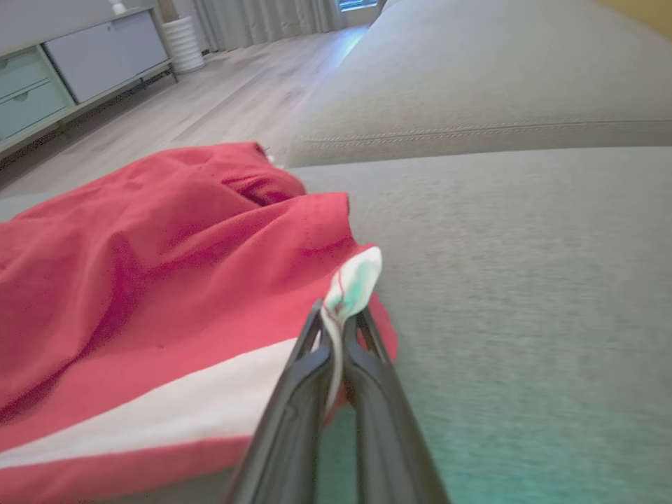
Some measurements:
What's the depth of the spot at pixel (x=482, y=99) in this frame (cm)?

That's 40.9 cm.

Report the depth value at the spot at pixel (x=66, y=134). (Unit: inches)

82.0 in.

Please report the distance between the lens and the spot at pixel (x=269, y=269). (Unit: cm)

About 14.8 cm.

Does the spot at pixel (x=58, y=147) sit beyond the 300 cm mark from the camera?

No

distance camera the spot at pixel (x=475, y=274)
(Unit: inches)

6.1 in or so.

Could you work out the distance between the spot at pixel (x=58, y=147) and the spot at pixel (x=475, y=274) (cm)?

I get 252.7 cm.

